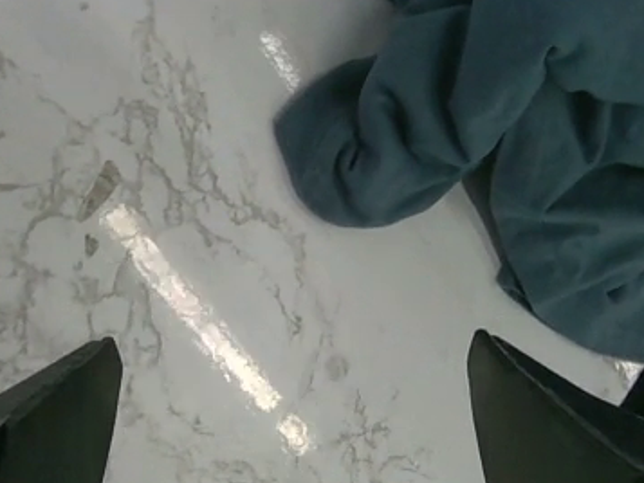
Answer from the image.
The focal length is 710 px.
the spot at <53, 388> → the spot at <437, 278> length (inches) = 10.8
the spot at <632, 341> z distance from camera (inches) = 17.1
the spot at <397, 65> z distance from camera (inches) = 12.0
